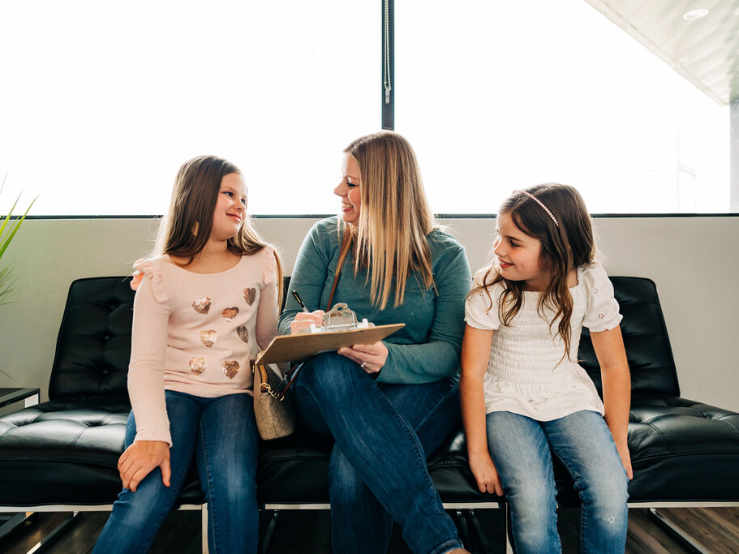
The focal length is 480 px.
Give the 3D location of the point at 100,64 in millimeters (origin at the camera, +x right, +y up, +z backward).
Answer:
(-1239, 980, -2165)

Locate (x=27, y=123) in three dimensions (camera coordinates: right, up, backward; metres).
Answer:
(-1.59, 0.71, -2.16)

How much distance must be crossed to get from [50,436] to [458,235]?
164 cm

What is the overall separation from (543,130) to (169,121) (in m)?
1.71

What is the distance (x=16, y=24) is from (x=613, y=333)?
2.80 metres

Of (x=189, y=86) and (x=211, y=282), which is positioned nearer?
(x=211, y=282)

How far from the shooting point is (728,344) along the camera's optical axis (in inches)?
83.8

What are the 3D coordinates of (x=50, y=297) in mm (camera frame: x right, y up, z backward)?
(-1391, -88, -2041)

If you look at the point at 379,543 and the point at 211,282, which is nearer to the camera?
the point at 379,543

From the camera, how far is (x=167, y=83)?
2.15 metres

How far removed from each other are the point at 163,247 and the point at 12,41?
170 centimetres

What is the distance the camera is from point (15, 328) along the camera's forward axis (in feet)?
6.66

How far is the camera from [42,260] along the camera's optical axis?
6.68 ft

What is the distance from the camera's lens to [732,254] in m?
2.13

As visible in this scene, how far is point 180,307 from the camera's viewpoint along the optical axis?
49.4 inches

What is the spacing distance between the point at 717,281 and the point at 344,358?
1.88 meters

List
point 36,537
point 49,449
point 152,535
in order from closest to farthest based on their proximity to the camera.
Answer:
point 152,535 < point 49,449 < point 36,537

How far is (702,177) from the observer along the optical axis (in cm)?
223

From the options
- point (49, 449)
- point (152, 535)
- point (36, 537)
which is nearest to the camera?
point (152, 535)

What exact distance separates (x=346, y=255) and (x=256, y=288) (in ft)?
0.92

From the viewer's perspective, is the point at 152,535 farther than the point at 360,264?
No

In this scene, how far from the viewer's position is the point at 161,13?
2.16 meters

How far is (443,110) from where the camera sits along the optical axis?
221 cm
